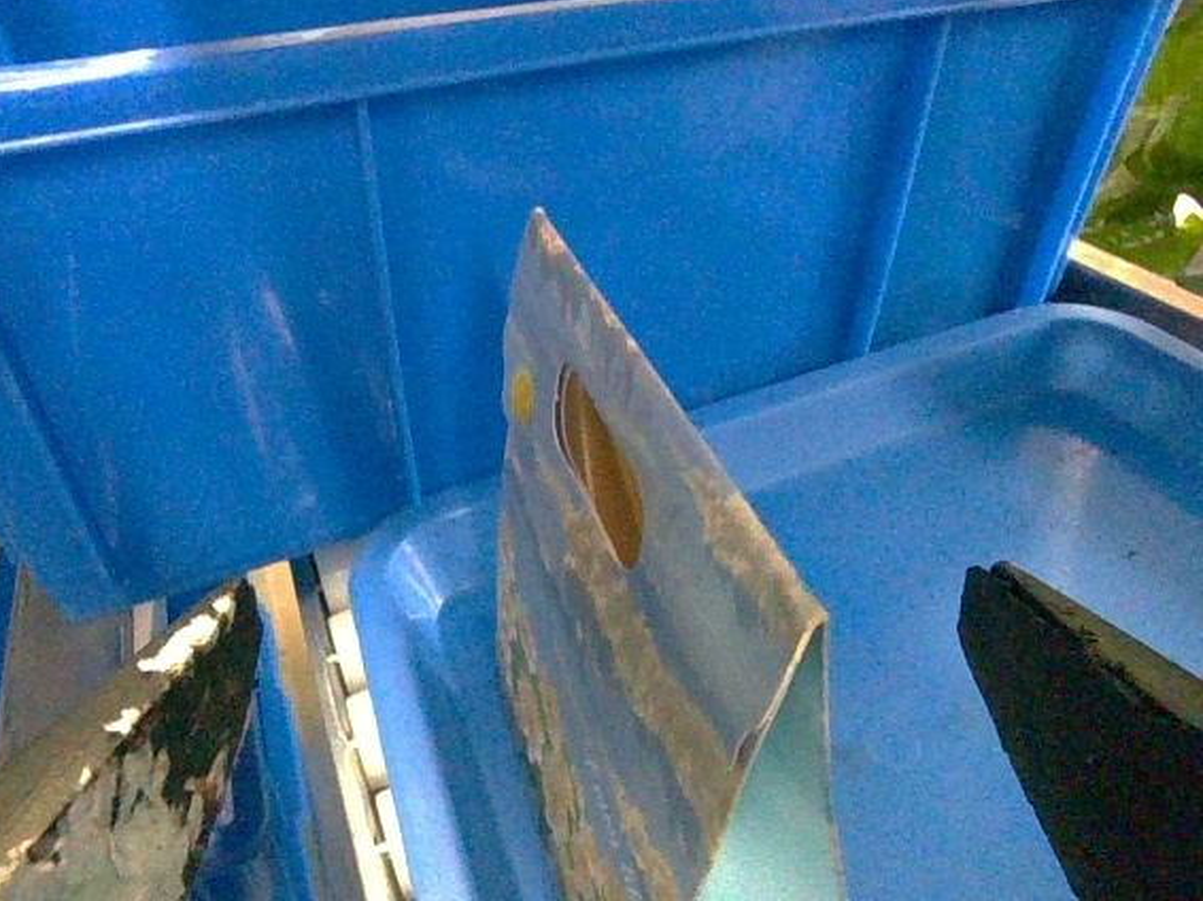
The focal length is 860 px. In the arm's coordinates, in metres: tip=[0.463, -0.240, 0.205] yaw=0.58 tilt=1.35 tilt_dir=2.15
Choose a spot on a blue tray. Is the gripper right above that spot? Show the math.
Blue tray: pixel (1034, 434)
Where the gripper would land: (604, 862)
Error right in the image ~ 0.192 m
Error up in the image ~ 0.191 m
Image right, in the arm's axes = (cos(yaw), sin(yaw)) = (cos(0.58), sin(0.58)) = (0.836, 0.548)
Image up, in the arm's axes = (-sin(yaw), cos(yaw)) = (-0.548, 0.836)
Move = error right * image right + error up * image up = 0.192 * (0.836, 0.548) + 0.191 * (-0.548, 0.836) = (0.056, 0.265) m
Target = tip + move = (0.463, -0.240) + (0.056, 0.265) = (0.519, 0.025) m
Length of the move = sqrt(0.056**2 + 0.265**2) = 0.271 m
Lined up (within 0.02 m)? 0.271 >= 0.02, so no
